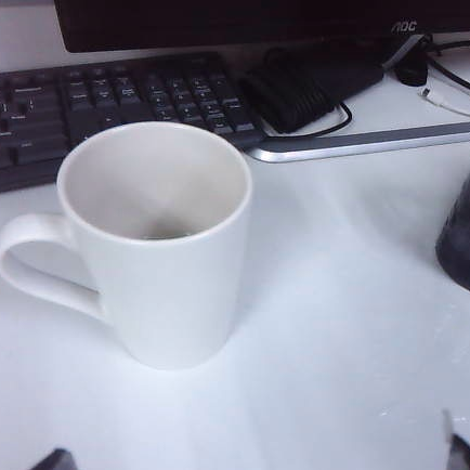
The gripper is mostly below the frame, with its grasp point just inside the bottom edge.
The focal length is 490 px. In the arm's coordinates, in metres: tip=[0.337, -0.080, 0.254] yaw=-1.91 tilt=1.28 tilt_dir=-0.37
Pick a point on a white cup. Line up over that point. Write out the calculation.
White cup: pixel (160, 248)
Spot straight below the gripper: below the picture
Offset right in the picture: about -0.045 m
Offset up in the picture: about 0.105 m
Picture right, in the arm's axes = (cos(yaw), sin(yaw)) = (cos(-1.91), sin(-1.91)) = (-0.333, -0.943)
Picture up, in the arm's axes = (-sin(yaw), cos(yaw)) = (0.943, -0.333)
Move = offset right * picture right + offset up * picture up = -0.045 * (-0.333, -0.943) + 0.105 * (0.943, -0.333) = (0.114, 0.007) m
Goal = tip + move = (0.337, -0.080) + (0.114, 0.007) = (0.451, -0.073) m
Distance to move = sqrt(0.114^2 + 0.007^2) = 0.114 m
Lined up to begin with (within 0.02 m)? 0.114 >= 0.02, so no
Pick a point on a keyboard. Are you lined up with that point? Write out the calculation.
Keyboard: pixel (78, 109)
Spot straight below the gripper: below the picture
Offset right in the picture: about -0.164 m
Offset up in the picture: about 0.323 m
Picture right, in the arm's axes = (cos(yaw), sin(yaw)) = (cos(-1.91), sin(-1.91)) = (-0.333, -0.943)
Picture up, in the arm's axes = (-sin(yaw), cos(yaw)) = (0.943, -0.333)
Move = offset right * picture right + offset up * picture up = -0.164 * (-0.333, -0.943) + 0.323 * (0.943, -0.333) = (0.359, 0.047) m
Goal = tip + move = (0.337, -0.080) + (0.359, 0.047) = (0.696, -0.033) m
Distance to move = sqrt(0.359^2 + 0.047^2) = 0.362 m
Lined up (within 0.02 m)? 0.362 >= 0.02, so no
